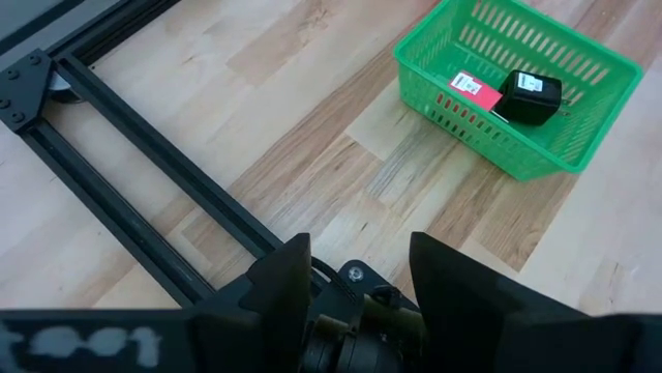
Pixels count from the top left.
1. Q: in the tool frame, how should the end effector translate to align with the red-and-white packet at pixel <476, 88>? Reply in plain English.
102 millimetres to the right and 41 millimetres up should do it.
2. In the tool frame, what's the up/down move from the current aim to the black block at pixel <531, 95>? Reply in plain English.
Target offset 36 millimetres up.
3. What's the left-right separation from the fingertips to the black block at pixel <531, 95>? Reply in plain English.
145 millimetres to the right.
